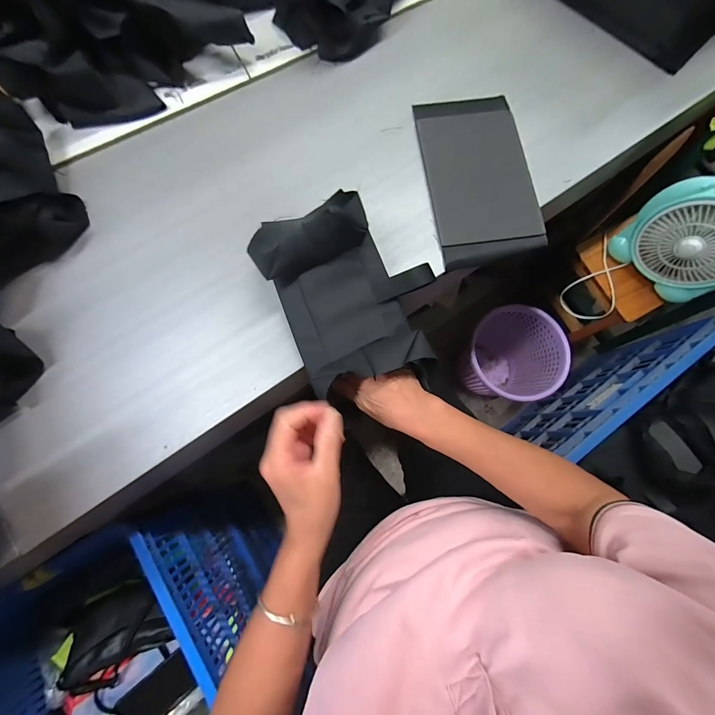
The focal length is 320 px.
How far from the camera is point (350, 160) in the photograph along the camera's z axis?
49.5cm

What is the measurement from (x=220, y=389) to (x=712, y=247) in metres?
0.94

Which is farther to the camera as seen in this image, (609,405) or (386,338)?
(609,405)

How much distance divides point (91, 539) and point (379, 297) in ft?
1.96

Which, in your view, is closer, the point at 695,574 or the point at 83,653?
the point at 695,574

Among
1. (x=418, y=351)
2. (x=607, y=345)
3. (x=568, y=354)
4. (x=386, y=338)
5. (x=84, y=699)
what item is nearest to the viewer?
(x=418, y=351)

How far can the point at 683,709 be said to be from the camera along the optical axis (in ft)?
0.50

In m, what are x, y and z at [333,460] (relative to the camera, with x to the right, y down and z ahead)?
(-0.022, 0.097, 0.303)

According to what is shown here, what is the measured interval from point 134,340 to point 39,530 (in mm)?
245

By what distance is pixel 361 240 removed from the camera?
41.9 cm

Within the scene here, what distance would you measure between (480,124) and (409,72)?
0.559ft

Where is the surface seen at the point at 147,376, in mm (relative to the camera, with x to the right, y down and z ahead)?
(-274, 25, 422)

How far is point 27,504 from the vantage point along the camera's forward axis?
0.39 metres

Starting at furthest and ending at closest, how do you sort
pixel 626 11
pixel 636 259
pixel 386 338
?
pixel 636 259, pixel 626 11, pixel 386 338

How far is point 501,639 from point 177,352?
443 mm

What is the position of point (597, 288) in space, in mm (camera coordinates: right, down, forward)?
(586, -168, 790)

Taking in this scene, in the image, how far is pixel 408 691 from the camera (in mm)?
212

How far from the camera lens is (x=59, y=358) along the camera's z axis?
42.7cm

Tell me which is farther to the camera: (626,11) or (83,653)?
(83,653)

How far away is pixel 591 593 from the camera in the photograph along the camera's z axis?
0.22 m

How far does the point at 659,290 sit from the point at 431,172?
657 millimetres

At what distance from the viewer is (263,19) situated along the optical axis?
1.741 feet

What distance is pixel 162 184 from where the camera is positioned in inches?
18.58
